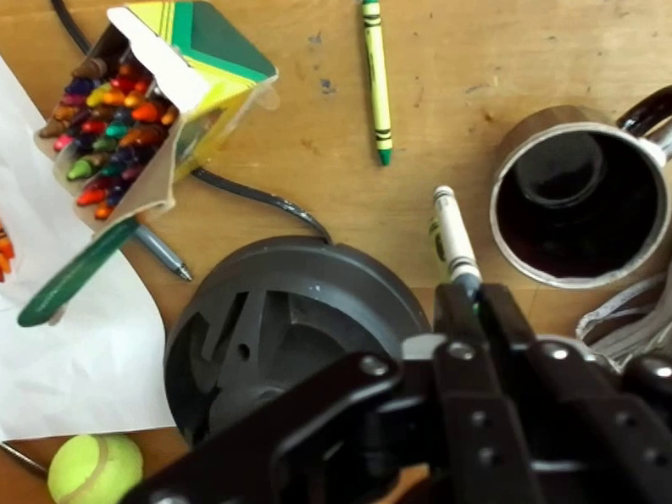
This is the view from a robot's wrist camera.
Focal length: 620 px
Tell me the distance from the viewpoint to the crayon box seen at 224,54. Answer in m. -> 0.314
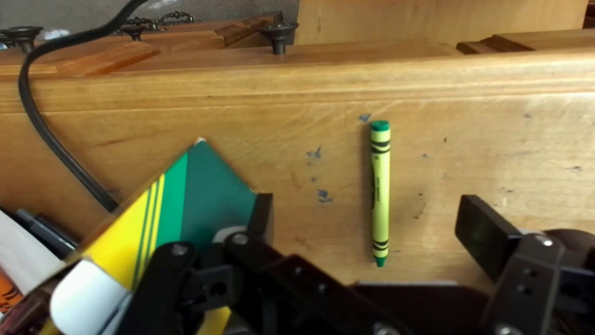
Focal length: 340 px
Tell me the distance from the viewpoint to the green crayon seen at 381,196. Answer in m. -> 0.174
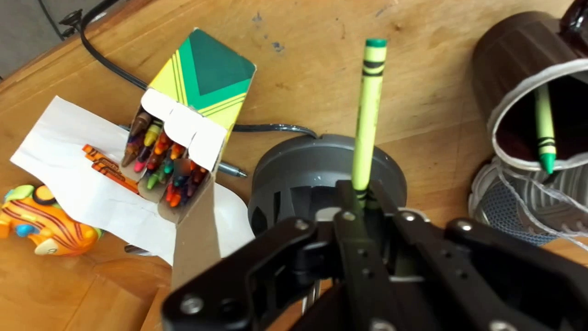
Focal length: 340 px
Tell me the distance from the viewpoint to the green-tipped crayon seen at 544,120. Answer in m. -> 0.197
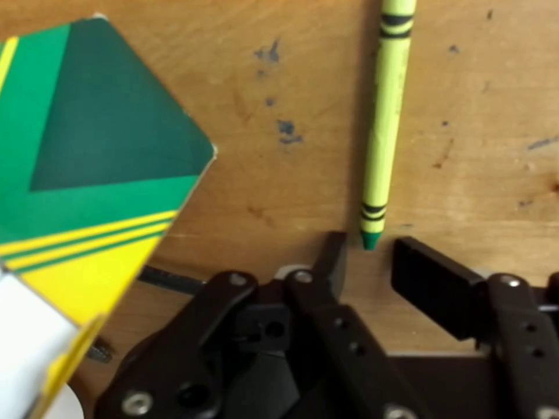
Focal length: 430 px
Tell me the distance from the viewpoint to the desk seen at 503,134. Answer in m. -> 0.133
